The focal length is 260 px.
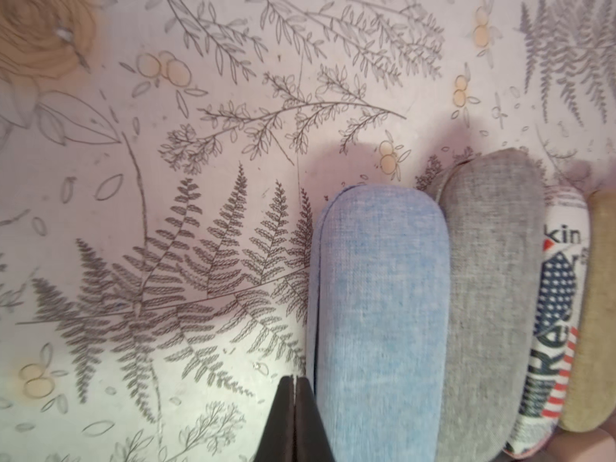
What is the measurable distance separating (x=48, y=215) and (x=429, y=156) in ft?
0.579

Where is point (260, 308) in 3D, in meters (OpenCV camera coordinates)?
(-0.023, 0.035, 0.122)

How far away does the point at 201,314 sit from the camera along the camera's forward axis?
11.3 centimetres

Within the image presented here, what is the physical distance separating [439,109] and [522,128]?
0.071 meters

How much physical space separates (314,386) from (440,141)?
13.9 centimetres

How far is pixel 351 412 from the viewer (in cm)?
10.1

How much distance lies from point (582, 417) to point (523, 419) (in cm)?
7.2

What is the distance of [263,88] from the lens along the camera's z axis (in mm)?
115

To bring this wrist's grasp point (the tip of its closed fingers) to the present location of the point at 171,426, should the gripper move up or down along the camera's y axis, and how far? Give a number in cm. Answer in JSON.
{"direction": "down", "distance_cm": 2.9}

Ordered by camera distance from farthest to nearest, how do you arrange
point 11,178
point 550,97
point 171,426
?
point 550,97 > point 171,426 > point 11,178

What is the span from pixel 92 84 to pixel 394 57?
0.134 m

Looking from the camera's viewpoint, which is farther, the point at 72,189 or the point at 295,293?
the point at 295,293

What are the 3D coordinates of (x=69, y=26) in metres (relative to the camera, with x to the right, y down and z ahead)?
(-0.083, -0.067, 0.090)

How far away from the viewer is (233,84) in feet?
0.362

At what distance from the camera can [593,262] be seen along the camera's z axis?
16.2 centimetres

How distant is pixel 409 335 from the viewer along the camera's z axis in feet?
0.344

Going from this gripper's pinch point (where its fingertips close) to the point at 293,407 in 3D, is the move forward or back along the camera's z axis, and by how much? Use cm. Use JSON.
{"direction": "back", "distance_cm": 1.9}

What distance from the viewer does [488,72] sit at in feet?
0.526

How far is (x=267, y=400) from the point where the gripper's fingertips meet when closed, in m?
0.047

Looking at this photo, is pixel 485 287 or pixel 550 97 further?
pixel 550 97

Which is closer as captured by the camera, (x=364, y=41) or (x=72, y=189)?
(x=72, y=189)

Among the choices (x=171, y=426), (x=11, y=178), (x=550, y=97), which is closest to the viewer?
(x=11, y=178)

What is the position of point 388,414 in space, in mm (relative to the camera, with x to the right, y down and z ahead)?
(33, 71, 105)

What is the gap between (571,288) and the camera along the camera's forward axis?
5.66 inches

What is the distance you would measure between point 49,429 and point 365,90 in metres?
0.194

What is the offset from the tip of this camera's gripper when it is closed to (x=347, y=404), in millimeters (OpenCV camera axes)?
(18, 11, 6)

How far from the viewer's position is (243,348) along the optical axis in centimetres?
12.1
